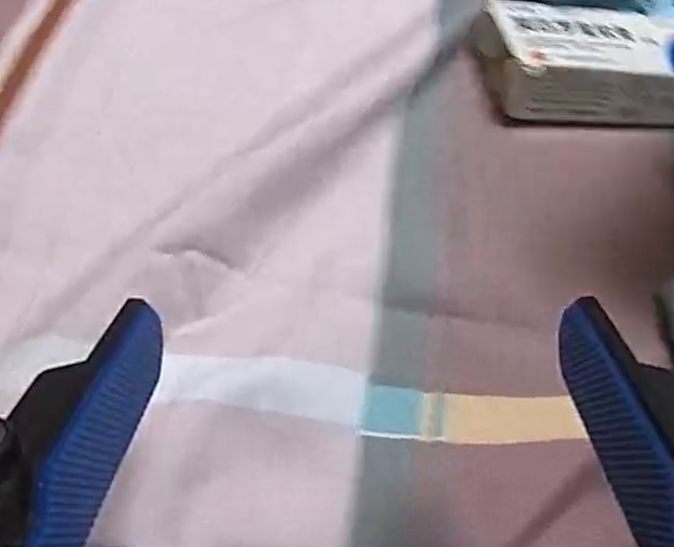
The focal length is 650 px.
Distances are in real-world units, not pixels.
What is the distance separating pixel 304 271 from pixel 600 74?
0.139 m

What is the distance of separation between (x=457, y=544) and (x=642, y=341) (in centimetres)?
9.4

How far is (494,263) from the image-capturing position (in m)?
0.204

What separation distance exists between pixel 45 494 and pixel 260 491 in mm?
94

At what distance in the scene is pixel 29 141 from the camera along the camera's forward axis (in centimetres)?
19.1

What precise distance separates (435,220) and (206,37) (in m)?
0.108

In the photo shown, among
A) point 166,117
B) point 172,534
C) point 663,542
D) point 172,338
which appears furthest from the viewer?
point 166,117

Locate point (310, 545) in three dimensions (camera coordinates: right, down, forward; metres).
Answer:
(-0.007, 0.071, 0.157)

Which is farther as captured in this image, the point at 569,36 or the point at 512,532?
the point at 569,36

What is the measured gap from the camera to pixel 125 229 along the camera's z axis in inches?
7.22

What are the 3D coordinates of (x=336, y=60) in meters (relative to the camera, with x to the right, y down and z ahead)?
(0.000, -0.078, 0.228)

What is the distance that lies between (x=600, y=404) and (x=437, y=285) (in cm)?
10.2

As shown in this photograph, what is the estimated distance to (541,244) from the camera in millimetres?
210

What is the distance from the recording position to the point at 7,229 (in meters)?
0.177

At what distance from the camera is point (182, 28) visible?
22.2cm

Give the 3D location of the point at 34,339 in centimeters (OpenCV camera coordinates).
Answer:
(-7.8, 2.0, 15.4)

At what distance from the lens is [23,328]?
16.5 centimetres

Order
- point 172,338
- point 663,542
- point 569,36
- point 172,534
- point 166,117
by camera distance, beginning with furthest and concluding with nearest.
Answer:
1. point 569,36
2. point 166,117
3. point 172,338
4. point 172,534
5. point 663,542

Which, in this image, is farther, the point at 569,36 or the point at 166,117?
the point at 569,36

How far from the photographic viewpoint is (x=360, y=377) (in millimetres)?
180

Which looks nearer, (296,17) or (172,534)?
(172,534)

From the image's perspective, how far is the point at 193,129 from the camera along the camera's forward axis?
0.204m
